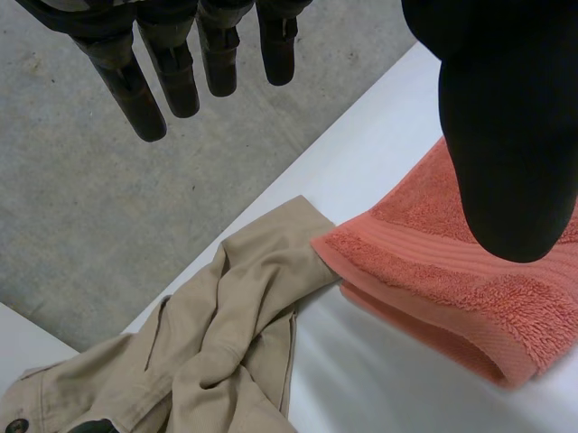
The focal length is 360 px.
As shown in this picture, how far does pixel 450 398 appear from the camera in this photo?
0.185 metres

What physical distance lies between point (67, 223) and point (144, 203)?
0.130 m

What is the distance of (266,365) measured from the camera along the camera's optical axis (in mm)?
289

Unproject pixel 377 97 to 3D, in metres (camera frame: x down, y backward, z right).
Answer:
(-0.226, -0.657, 0.163)

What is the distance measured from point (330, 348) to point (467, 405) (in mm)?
106

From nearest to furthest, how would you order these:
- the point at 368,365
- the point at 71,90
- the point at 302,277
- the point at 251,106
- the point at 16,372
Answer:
the point at 368,365 → the point at 302,277 → the point at 16,372 → the point at 71,90 → the point at 251,106

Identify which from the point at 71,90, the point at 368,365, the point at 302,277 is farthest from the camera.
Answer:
the point at 71,90

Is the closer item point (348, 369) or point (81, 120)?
point (348, 369)

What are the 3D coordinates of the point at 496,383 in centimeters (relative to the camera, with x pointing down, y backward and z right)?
(8.2, -17.5, 10.3)

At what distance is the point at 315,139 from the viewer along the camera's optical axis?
2.412 feet

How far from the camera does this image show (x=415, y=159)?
1.280 feet

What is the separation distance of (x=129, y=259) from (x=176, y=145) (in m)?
0.227

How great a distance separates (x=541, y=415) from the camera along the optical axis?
156mm

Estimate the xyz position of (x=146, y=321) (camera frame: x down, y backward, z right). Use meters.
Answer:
(0.116, -0.402, -0.163)

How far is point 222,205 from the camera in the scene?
2.274 ft

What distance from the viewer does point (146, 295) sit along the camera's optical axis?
674 millimetres

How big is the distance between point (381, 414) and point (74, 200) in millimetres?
599

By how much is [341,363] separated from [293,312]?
78 millimetres

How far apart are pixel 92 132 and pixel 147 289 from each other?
0.978 feet

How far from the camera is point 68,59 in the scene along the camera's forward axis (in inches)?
22.16

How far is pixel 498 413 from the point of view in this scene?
0.166 m

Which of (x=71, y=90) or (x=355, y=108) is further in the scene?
(x=355, y=108)
